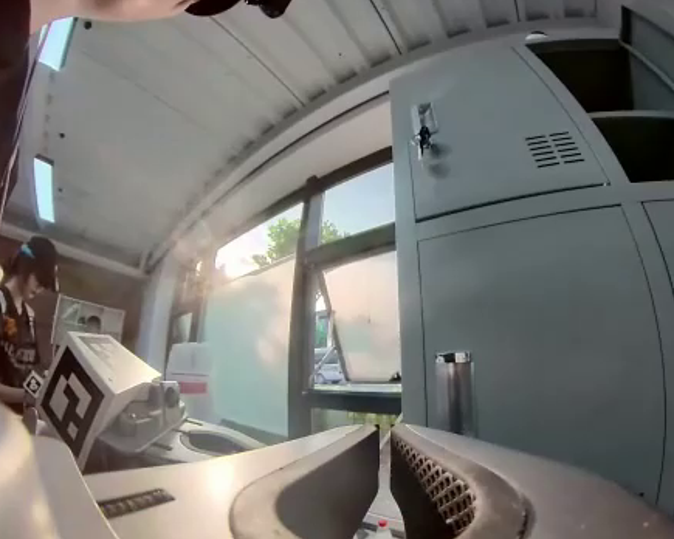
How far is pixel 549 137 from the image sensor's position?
0.224 metres

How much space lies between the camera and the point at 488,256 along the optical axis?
0.228 metres

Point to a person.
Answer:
(16, 319)

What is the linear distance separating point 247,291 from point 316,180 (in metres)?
1.053

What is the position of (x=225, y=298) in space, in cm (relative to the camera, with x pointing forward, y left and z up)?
(220.7, 106.6, -24.7)

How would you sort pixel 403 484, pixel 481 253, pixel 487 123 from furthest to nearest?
1. pixel 487 123
2. pixel 481 253
3. pixel 403 484

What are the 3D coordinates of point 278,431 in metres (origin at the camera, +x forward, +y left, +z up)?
(1.299, 0.422, -1.004)

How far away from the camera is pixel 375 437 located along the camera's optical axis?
90 millimetres

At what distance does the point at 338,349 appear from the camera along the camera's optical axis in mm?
1287

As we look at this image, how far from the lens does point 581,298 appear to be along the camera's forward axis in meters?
0.151

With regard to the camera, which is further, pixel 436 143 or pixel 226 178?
pixel 226 178

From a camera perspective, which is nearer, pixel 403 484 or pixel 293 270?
pixel 403 484

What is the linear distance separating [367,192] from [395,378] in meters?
1.125

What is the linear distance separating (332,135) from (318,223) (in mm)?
591

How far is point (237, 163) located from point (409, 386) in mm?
2183

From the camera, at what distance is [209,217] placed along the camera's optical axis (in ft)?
7.667

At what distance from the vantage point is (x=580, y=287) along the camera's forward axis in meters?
0.155

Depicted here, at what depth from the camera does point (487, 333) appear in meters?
0.201
